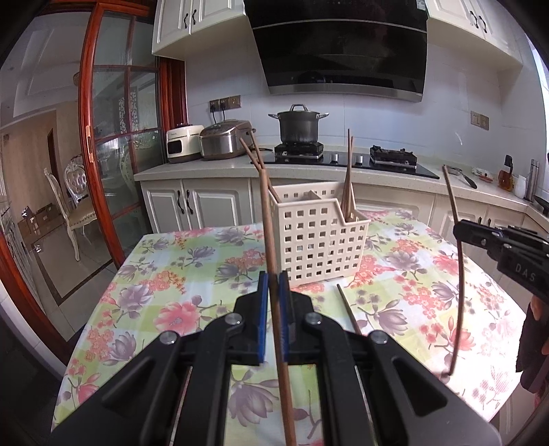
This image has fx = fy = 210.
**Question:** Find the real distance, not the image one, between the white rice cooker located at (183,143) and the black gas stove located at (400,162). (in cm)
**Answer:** Approximately 118 centimeters.

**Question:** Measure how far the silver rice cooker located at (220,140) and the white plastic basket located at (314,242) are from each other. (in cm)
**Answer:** Approximately 94 centimeters.

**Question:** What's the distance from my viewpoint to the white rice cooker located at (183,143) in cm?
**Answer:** Approximately 112 centimeters.

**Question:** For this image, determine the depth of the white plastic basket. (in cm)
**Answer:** Approximately 30 centimeters.

